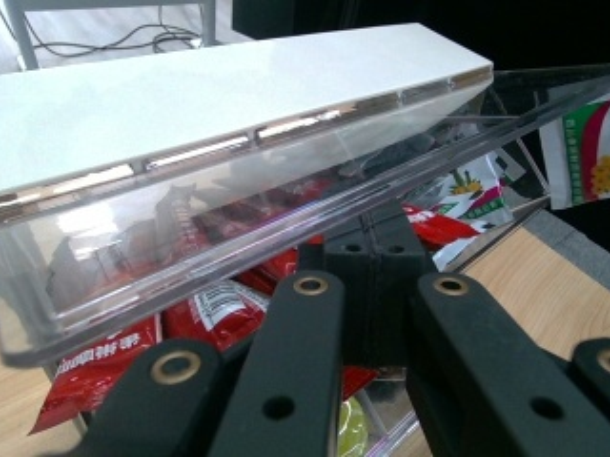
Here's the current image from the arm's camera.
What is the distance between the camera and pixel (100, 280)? 3.7 inches.
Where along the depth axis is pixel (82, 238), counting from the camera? 4.1 inches.
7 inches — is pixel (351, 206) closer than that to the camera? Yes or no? Yes.
